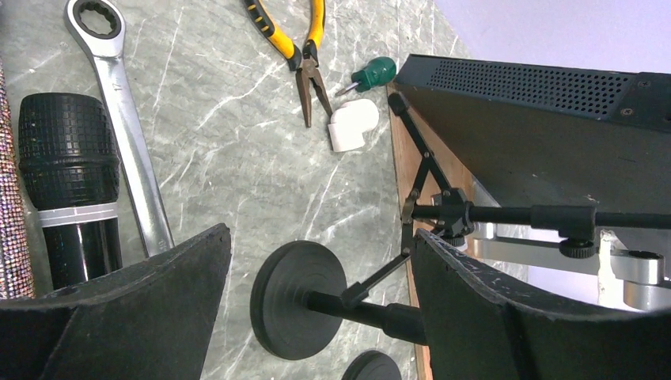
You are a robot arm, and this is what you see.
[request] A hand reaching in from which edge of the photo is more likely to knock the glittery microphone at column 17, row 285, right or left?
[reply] left
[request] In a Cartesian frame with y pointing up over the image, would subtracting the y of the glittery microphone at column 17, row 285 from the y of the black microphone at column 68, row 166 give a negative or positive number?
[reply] positive
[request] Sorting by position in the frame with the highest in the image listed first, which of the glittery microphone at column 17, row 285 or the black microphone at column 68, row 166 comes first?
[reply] the black microphone
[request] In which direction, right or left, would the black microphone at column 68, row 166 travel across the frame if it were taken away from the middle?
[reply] left
